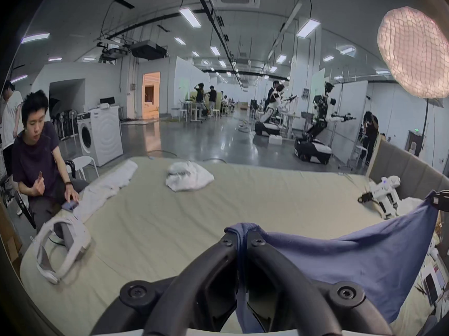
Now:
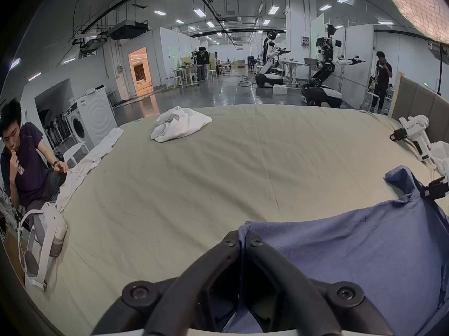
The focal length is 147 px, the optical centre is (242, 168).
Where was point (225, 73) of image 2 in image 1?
[228, 113]
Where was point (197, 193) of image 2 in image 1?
[203, 237]
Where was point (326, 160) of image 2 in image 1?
[291, 223]
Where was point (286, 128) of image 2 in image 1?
[268, 194]
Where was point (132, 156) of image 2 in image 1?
[151, 197]
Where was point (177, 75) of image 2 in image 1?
[183, 107]
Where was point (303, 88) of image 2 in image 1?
[296, 141]
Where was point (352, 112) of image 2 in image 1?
[329, 175]
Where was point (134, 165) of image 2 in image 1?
[154, 205]
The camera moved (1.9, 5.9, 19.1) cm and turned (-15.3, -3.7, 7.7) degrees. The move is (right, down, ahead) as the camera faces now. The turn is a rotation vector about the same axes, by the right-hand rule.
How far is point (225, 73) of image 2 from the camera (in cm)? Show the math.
Match in image 1: (228, 113)
Lens distortion: too large to triangulate
Estimated depth: about 539.1 cm
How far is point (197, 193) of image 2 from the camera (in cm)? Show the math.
Match in image 1: (203, 237)
Lens distortion: too large to triangulate
Estimated depth: about 28.0 cm
